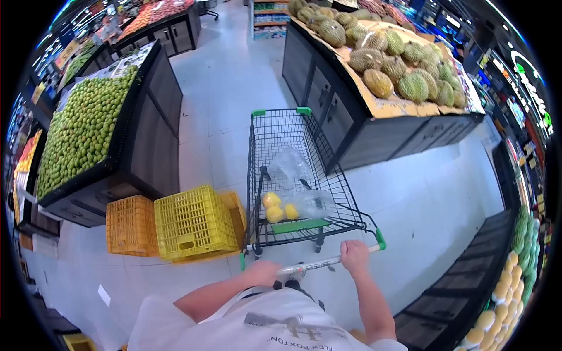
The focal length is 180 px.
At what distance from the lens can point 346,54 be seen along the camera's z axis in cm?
110.2

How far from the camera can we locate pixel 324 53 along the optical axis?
1.139 m

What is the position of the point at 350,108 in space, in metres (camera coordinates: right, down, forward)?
(0.454, -0.463, 1.069)

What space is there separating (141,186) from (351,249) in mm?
1204

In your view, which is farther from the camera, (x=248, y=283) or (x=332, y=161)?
(x=332, y=161)

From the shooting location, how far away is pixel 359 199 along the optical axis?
1604 mm

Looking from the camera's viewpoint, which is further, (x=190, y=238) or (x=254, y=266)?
(x=190, y=238)

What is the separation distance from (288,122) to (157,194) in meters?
1.059

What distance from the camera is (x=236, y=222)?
5.100 feet

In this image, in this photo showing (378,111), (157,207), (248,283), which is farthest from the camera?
(157,207)

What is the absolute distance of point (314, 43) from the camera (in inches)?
48.40

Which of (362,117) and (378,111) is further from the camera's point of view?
(362,117)

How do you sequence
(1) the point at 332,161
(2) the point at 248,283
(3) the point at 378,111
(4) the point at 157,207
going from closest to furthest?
(2) the point at 248,283, (3) the point at 378,111, (4) the point at 157,207, (1) the point at 332,161

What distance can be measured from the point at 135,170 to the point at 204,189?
18.79 inches

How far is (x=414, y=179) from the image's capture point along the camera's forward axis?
5.629ft

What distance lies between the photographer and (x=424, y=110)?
91.3 centimetres

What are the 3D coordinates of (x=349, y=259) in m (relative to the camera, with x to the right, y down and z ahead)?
(0.217, 0.261, 0.512)

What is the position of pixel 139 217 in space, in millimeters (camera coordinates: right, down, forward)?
(-895, 245, 855)

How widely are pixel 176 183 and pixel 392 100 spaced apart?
71.95 inches

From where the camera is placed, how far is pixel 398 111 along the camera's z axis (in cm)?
83.6

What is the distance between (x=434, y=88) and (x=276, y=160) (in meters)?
1.318

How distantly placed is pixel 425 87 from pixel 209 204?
151.2 cm

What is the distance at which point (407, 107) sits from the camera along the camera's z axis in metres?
0.864
